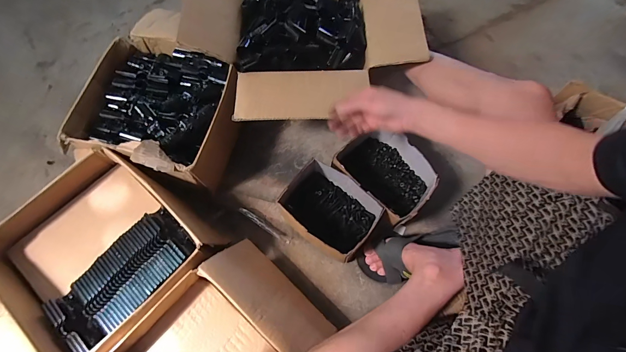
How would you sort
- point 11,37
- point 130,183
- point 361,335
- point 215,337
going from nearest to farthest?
point 361,335 < point 215,337 < point 130,183 < point 11,37

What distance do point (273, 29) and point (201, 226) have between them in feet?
1.517

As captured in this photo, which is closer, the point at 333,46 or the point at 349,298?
the point at 349,298

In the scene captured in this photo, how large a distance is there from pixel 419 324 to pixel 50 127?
3.178 feet

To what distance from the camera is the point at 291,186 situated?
2.181 ft

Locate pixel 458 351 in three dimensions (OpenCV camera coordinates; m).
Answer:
(0.203, 0.244, 0.437)

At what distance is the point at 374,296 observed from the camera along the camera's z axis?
2.186ft

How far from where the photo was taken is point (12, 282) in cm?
56.9

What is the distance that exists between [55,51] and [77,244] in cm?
62.2

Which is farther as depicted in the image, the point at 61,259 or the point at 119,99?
the point at 119,99

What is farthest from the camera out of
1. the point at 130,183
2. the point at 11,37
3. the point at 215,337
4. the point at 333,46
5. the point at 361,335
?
the point at 11,37

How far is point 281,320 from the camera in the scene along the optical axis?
1.823 feet

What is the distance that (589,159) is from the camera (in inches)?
15.10

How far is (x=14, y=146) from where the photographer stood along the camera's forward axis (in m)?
0.775

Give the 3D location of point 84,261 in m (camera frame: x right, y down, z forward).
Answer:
(-0.450, 0.169, 0.619)

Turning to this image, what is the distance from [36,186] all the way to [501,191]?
98.6 cm

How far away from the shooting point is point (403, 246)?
0.642 meters

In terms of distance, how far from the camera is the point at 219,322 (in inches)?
22.65

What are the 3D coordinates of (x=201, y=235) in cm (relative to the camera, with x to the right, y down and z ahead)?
(-21.6, 11.4, 60.6)

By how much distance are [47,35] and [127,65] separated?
38.1 cm

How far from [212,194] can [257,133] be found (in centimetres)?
19.1

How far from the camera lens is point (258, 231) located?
2.406ft

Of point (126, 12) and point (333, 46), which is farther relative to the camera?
point (126, 12)
